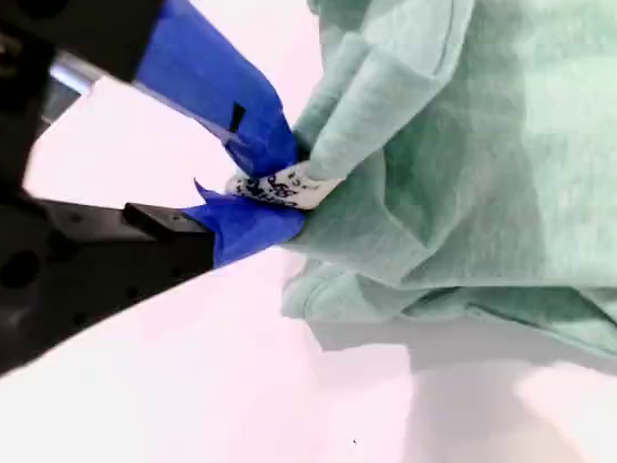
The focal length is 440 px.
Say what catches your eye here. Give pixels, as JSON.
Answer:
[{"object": "tshirt", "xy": [489, 141]}]

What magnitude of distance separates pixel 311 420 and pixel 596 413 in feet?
0.286

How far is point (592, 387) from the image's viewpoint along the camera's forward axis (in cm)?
11.4

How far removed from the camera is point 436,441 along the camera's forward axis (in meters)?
0.129

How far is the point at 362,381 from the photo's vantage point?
5.85 inches

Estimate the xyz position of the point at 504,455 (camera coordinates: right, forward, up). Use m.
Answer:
(0.055, 0.119, -0.063)

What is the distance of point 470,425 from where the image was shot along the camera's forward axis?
0.126 meters

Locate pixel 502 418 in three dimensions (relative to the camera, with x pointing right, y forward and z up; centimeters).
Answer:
(5.5, 12.3, -5.3)

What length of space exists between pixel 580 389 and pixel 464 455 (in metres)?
0.037

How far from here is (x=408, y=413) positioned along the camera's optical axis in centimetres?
13.6

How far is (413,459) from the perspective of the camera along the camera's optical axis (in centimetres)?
13.1

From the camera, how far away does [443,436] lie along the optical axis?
129 millimetres

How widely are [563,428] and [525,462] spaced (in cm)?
1.4

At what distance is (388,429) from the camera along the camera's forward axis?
5.41 inches

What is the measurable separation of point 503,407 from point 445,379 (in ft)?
0.059
